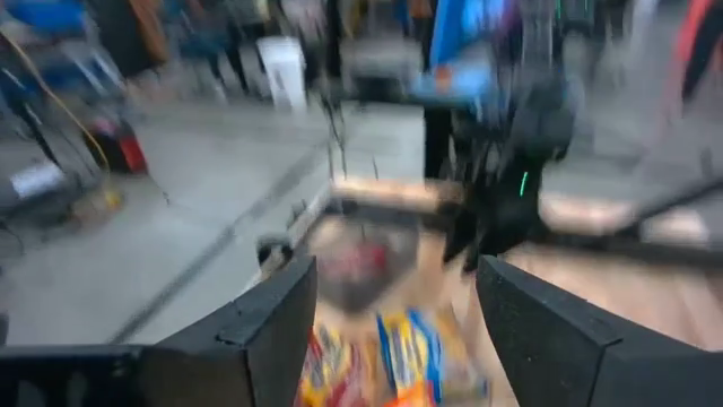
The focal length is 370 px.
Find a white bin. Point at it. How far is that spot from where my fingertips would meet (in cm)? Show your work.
Where the fingertips would meet: pixel (398, 271), depth ≈ 11.0 cm
White bin: pixel (279, 49), depth ≈ 430.8 cm
Ahead = object depth - fingertip depth = 430.8 - 11.0 = 419.8 cm
Right of the fingertips ≈ -101.5 cm
Down from the fingertips ≈ -188.4 cm
Total distance = √(ahead² + right² + down²) = √(419.8² + (-101.5)² + (-188.4)²) = 471.2 cm
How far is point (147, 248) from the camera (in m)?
2.35
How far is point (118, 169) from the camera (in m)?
3.32
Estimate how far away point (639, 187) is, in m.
2.55
